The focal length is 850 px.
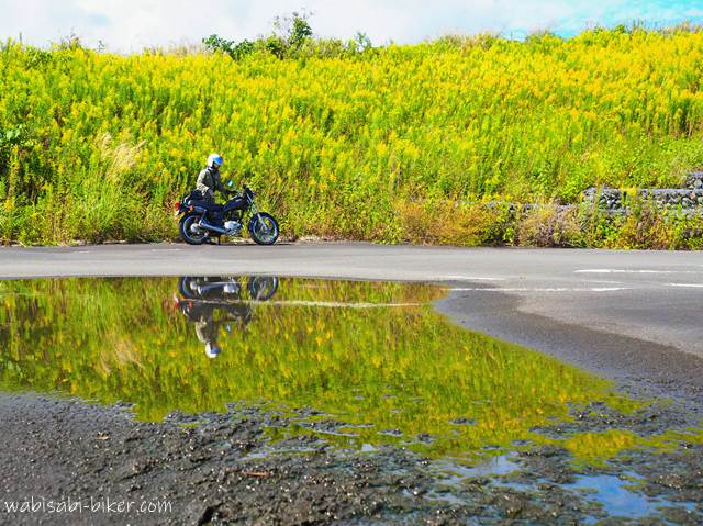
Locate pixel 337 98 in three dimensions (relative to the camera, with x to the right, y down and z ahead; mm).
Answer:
(-467, -5610, 28938)

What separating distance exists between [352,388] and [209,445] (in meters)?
1.13

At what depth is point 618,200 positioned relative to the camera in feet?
56.6

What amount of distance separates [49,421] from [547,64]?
32.2 m

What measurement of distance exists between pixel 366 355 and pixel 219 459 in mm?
2162

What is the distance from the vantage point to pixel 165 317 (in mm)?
6859

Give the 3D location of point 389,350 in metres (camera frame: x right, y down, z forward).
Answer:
(0.24, 0.57, 5.49)

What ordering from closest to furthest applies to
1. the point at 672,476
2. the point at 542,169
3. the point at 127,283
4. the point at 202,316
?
1. the point at 672,476
2. the point at 202,316
3. the point at 127,283
4. the point at 542,169

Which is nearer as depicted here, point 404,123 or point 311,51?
point 404,123

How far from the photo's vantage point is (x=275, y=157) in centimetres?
2078

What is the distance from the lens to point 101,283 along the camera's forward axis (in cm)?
954

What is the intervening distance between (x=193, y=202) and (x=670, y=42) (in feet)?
87.4

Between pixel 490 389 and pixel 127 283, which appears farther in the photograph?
pixel 127 283

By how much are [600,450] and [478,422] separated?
1.90 feet

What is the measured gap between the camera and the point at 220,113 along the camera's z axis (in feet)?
83.8

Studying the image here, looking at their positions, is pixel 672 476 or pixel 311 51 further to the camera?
pixel 311 51

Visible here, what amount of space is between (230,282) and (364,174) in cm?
1062

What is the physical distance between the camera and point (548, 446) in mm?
3400

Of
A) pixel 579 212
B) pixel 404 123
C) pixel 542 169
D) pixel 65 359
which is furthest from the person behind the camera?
pixel 404 123

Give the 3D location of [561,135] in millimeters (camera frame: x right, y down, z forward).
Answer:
(5596, -3390, 22609)

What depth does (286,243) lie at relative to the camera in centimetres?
1734

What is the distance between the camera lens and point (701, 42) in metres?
35.4

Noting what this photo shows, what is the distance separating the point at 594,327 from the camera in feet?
21.3
